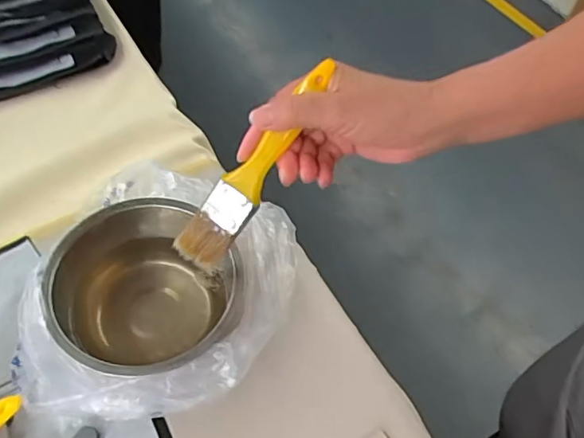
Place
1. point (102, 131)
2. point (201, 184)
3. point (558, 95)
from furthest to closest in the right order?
point (102, 131)
point (201, 184)
point (558, 95)

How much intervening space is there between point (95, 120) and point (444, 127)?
38.9cm

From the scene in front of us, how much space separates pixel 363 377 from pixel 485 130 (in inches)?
8.83

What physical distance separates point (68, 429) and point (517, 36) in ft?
7.90

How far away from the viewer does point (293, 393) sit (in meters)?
0.44

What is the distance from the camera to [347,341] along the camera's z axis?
483 mm

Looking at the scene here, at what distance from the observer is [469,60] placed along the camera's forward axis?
7.769ft

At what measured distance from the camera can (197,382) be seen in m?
0.40

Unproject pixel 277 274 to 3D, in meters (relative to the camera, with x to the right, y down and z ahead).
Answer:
(-0.013, 0.048, 0.472)

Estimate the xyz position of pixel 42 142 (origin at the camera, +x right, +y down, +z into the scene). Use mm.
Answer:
(-265, -81, 575)

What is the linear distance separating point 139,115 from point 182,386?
323 mm

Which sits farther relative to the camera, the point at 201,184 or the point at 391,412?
the point at 201,184

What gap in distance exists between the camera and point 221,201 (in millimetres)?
403

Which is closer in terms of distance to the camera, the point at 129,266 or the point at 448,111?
the point at 448,111

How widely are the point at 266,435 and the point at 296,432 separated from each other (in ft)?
0.08

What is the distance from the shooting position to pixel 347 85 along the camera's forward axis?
369mm

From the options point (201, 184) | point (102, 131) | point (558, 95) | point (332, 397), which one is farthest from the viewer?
point (102, 131)

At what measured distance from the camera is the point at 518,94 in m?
0.37

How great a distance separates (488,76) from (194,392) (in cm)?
30.8

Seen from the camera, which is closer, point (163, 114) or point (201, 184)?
point (201, 184)

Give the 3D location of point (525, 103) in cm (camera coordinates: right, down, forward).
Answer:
(15.9, -7.9, 37.0)

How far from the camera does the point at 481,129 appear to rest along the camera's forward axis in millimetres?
381

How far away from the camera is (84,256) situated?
450mm
